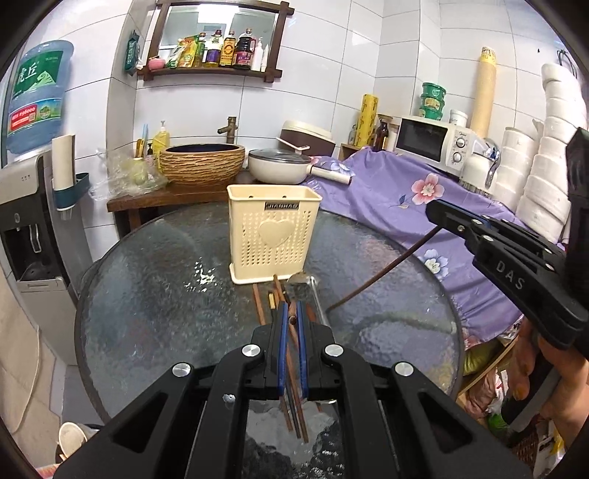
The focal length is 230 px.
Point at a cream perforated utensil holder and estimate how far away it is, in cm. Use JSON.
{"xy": [271, 218], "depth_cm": 34.0}
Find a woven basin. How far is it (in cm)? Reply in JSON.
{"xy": [205, 163], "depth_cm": 75.5}
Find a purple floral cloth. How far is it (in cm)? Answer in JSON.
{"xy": [391, 188], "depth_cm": 99.9}
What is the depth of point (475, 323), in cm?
60.6
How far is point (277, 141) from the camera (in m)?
1.24
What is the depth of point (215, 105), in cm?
98.4
